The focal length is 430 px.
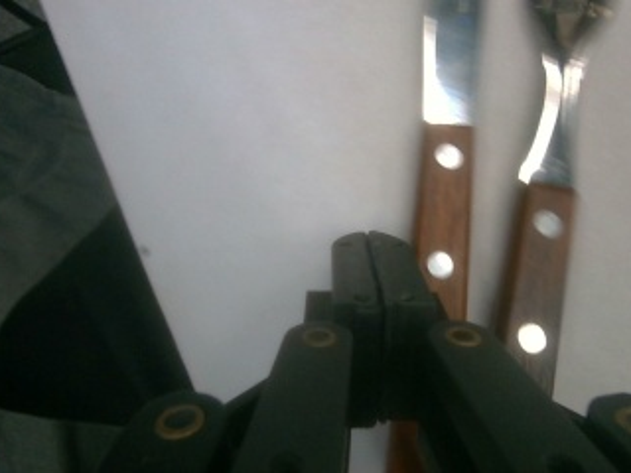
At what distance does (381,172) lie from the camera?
0.383ft

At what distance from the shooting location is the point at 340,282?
3.18 inches

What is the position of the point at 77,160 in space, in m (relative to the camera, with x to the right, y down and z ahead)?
(-0.102, -0.033, 0.186)

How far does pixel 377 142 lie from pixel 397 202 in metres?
0.02

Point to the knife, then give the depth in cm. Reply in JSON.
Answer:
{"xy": [444, 186], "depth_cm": 10.9}

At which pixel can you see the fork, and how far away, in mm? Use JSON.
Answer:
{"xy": [547, 148], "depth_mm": 110}

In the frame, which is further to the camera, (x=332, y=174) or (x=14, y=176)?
(x=14, y=176)

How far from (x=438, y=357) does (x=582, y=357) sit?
6.0 centimetres

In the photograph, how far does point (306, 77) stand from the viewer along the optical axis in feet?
0.41

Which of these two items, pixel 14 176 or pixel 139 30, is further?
pixel 14 176

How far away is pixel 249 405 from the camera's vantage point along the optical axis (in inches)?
2.48

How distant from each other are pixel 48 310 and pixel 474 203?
0.15 meters

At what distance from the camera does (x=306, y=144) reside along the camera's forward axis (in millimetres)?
122

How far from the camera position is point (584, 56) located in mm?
113

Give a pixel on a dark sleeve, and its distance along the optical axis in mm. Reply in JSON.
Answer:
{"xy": [0, 198], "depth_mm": 176}

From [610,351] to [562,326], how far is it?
1.2 cm

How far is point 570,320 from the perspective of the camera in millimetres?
103

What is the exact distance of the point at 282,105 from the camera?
12.5 cm

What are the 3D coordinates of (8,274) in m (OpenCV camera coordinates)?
(-0.111, 0.014, 0.158)

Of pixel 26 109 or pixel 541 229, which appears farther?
pixel 26 109
